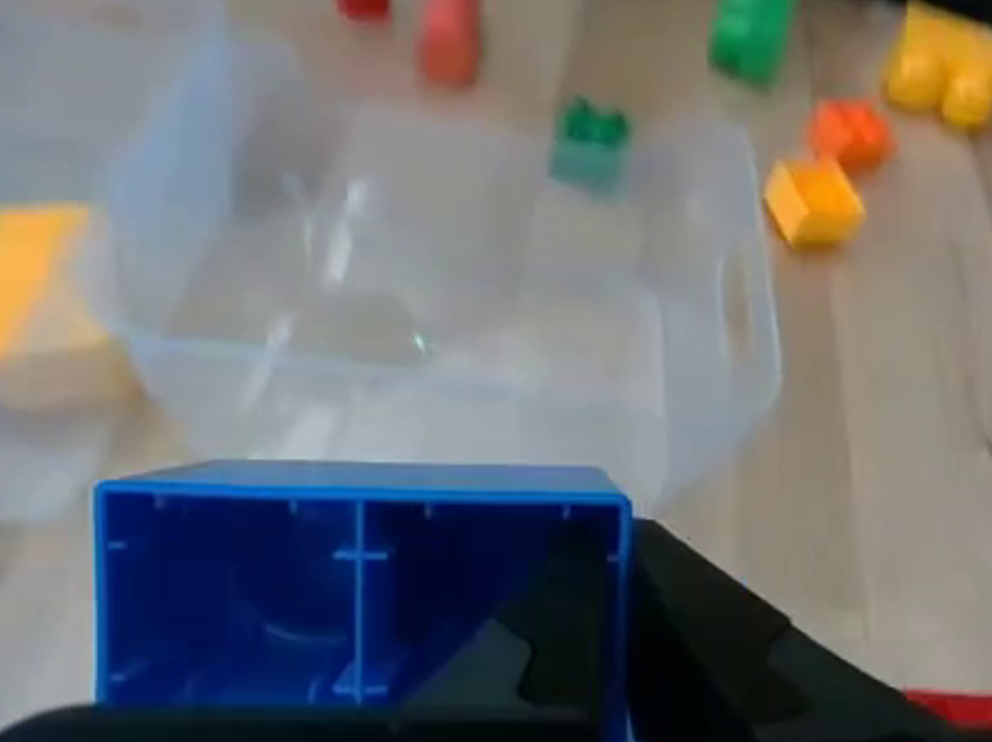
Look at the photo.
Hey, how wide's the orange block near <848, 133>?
39 mm wide.

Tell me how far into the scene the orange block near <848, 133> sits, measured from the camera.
Its depth is about 408 mm.

